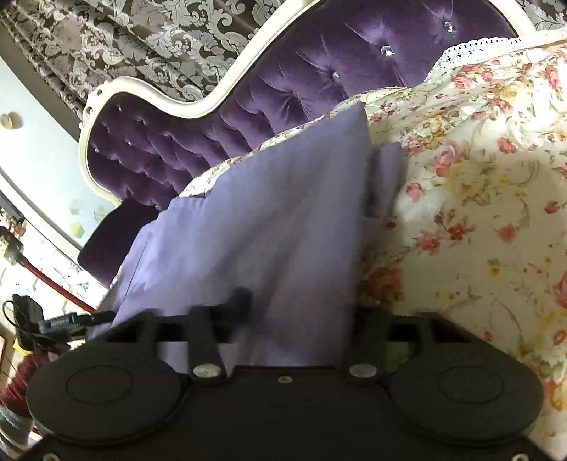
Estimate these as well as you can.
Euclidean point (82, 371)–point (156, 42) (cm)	64.1
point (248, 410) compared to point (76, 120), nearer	point (248, 410)
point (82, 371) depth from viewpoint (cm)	4.4
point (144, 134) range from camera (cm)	66.3
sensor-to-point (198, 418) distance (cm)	4.1
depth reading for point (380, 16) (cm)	23.9
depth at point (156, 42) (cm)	41.7
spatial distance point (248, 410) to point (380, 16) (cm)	39.4
